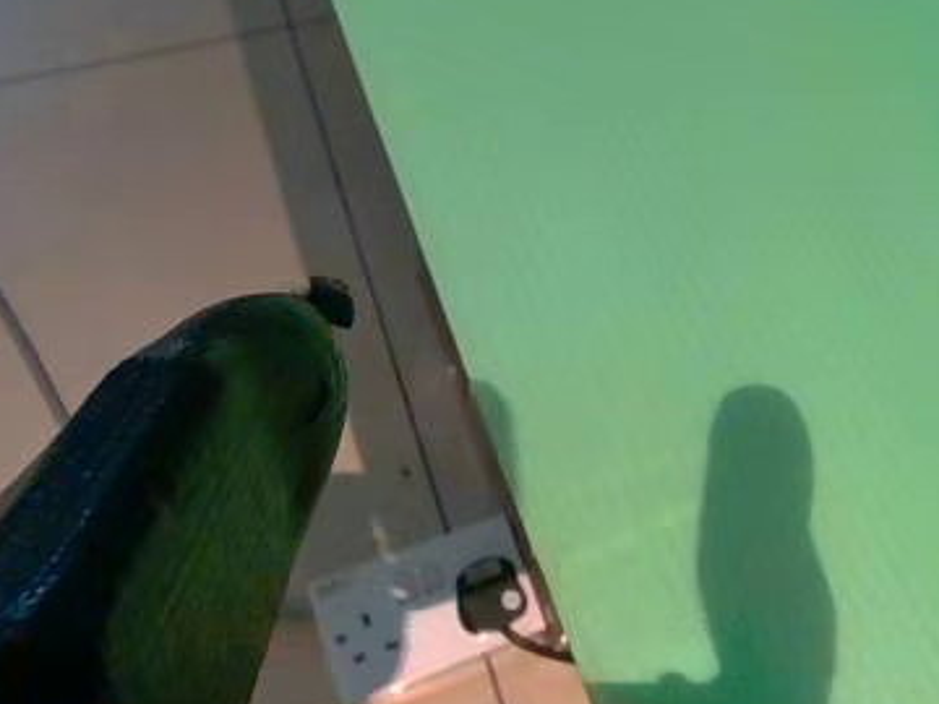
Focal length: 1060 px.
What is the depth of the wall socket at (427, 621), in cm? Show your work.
Physical span ≈ 8.1 cm
Edges: (402, 551), (445, 669)
Span in the image = √((445 − 402)² + (669 − 551)²) = 126 px
Distance = focal length × physical span ÷ span in the image = 1060 × 8.1 ÷ 126 = 68.1 cm
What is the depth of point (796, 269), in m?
0.20
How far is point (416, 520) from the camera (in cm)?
73.2
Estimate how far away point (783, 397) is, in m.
0.18
